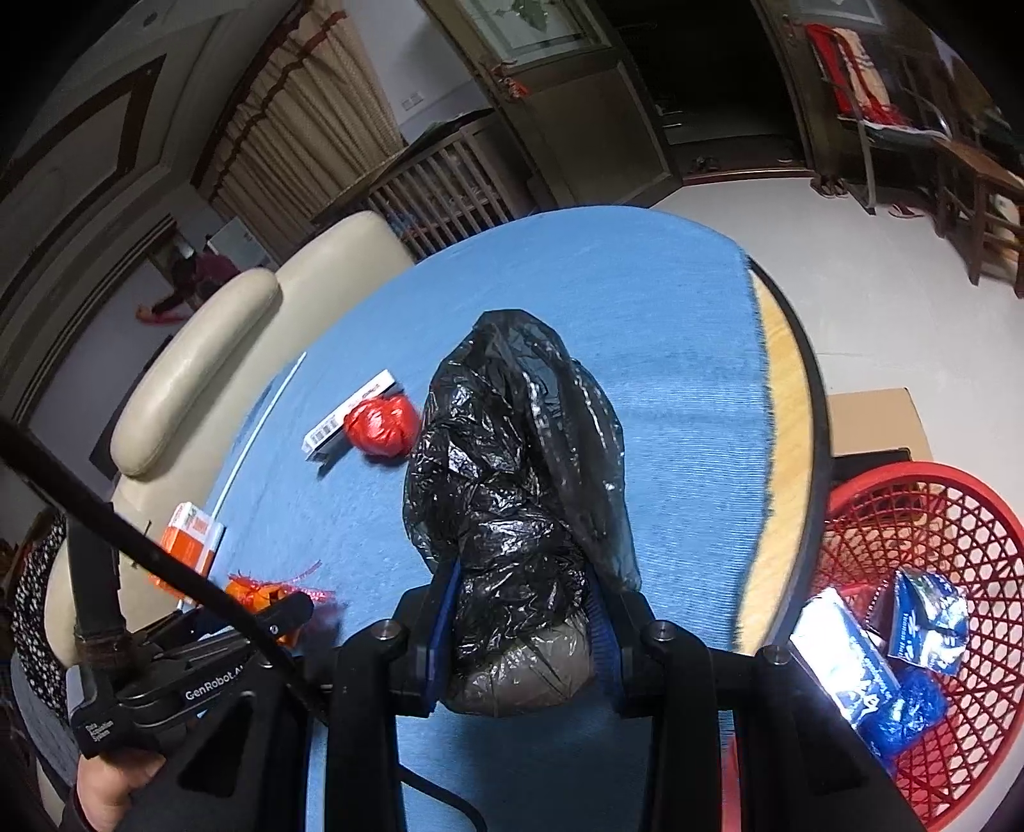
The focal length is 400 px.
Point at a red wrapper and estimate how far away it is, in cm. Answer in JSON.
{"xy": [378, 425], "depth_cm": 25.5}
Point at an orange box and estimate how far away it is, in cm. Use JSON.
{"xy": [190, 538], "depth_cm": 35.1}
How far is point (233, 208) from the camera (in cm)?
287.2
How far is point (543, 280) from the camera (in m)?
0.399
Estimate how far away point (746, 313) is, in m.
0.232
